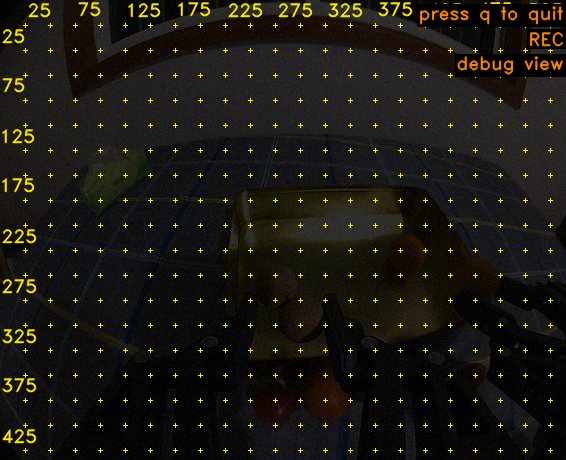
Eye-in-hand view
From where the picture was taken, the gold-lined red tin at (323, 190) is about 25.2 centimetres away.
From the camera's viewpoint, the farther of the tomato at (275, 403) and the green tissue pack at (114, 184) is the green tissue pack.
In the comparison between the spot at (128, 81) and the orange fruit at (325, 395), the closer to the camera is the orange fruit at (325, 395).
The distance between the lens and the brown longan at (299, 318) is 9.9 centimetres.
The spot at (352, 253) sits 24.5 centimetres from the camera.
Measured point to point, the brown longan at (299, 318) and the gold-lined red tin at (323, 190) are 17.9 centimetres apart.
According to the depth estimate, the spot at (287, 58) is 44.4 centimetres from the camera.
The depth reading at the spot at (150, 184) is 35.3 centimetres.
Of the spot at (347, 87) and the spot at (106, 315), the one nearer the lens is the spot at (106, 315).
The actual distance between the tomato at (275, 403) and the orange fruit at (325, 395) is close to 3.5 centimetres.
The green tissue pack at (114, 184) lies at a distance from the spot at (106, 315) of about 22.8 centimetres.
